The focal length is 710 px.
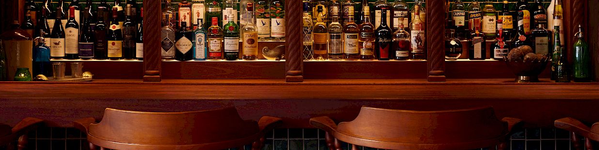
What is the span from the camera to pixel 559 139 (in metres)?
2.58

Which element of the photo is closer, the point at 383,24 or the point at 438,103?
the point at 438,103

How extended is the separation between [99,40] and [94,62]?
0.43ft

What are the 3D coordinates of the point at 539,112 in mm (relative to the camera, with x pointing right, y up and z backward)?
(750, -115, -2239)

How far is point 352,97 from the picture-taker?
2238mm

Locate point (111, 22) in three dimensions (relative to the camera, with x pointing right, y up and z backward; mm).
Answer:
(-958, 267, -3636)

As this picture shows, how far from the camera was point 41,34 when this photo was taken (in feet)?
11.9

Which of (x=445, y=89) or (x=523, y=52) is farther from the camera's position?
(x=523, y=52)

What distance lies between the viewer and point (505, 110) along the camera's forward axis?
2236mm

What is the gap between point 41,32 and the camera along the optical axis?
3.63 metres

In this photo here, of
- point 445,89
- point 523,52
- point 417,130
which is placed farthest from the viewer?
point 523,52

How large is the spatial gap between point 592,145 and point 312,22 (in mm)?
1769

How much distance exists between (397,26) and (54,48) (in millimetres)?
1720

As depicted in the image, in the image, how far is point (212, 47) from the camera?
3.54m

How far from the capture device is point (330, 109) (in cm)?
222

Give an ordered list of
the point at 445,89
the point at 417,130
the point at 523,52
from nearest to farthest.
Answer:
the point at 417,130, the point at 445,89, the point at 523,52

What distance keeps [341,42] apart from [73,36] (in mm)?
1341

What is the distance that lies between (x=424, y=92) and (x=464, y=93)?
0.45ft

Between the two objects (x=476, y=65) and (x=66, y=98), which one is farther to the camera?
(x=476, y=65)

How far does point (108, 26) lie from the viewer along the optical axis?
12.0ft

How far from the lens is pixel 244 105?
2.23m

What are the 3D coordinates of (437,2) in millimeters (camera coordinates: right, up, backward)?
(652, 341, -3377)

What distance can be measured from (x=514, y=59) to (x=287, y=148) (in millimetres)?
1200
